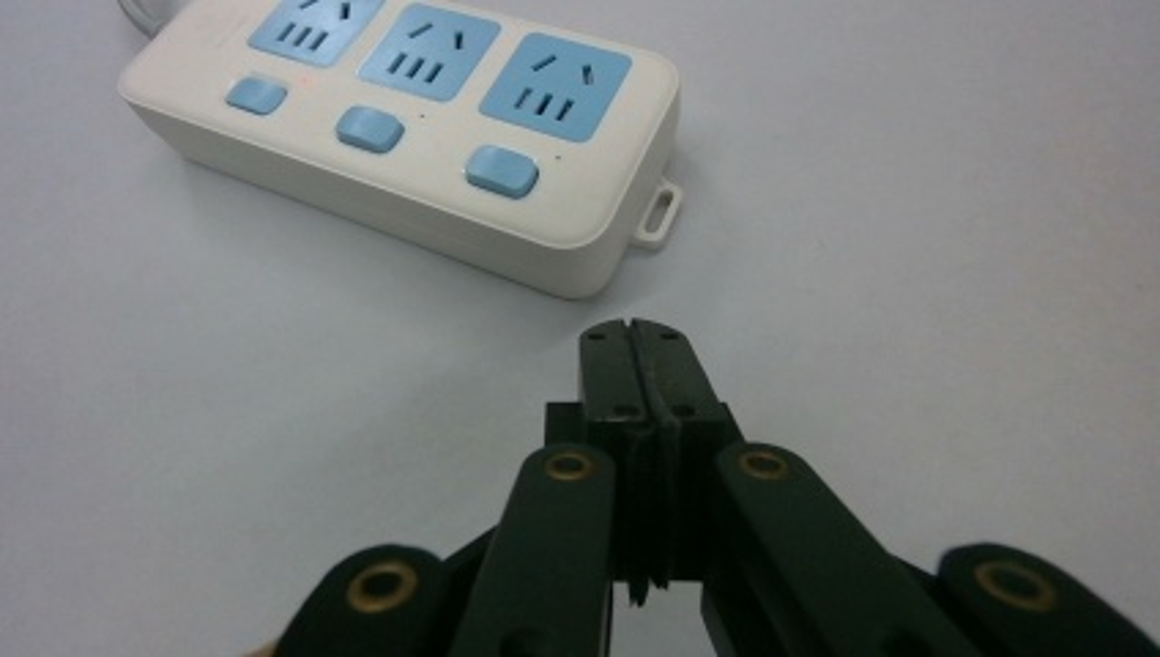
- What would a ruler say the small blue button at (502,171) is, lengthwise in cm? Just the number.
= 1.8
